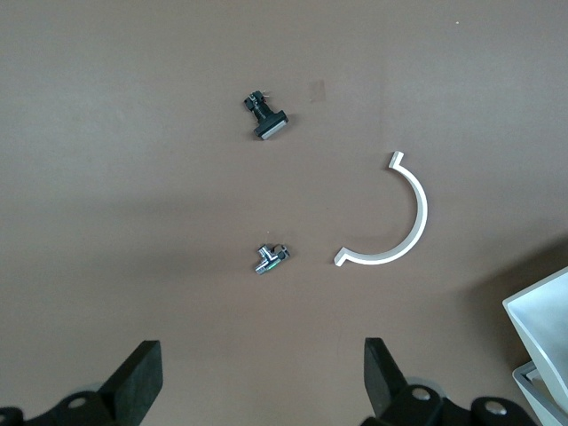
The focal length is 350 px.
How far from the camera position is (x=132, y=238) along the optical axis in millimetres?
555

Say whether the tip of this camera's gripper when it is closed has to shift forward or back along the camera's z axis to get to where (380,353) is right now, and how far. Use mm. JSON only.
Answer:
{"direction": "back", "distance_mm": 33}

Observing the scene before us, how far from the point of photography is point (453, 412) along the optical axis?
0.334ft

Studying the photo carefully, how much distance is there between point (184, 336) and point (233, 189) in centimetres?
27.1

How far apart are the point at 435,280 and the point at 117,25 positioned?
619 mm

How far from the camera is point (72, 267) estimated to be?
0.568 metres

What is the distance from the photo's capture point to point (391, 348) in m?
0.582

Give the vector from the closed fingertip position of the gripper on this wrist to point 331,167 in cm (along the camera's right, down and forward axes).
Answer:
(7.8, -13.8, 36.0)

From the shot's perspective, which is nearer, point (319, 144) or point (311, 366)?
point (319, 144)

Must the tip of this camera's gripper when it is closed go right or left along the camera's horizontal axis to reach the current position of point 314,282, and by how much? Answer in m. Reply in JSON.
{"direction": "right", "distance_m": 0.056}

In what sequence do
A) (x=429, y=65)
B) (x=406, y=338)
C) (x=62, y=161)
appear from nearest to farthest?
(x=429, y=65)
(x=62, y=161)
(x=406, y=338)

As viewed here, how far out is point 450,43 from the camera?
0.484 m

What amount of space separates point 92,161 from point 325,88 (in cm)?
37.3

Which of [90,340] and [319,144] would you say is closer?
[319,144]

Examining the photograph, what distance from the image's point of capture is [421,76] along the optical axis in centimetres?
49.4

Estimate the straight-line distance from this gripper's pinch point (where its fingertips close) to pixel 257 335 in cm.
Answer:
44.4

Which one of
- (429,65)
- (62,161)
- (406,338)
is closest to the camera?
(429,65)

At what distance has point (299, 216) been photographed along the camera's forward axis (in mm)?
540

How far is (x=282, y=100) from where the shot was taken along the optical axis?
1.660 ft

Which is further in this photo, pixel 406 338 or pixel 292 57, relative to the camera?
pixel 406 338

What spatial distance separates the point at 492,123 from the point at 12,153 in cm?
73.3

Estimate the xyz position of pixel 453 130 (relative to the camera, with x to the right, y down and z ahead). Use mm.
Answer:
(248, -128, 508)

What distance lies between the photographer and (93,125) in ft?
1.708

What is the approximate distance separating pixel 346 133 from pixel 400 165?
9.6 centimetres

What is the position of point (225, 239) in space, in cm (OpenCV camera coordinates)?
(-9.7, 3.6, 55.1)

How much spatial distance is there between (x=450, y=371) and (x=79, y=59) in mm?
775

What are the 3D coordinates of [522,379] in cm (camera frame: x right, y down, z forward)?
(38.5, 26.6, 55.7)
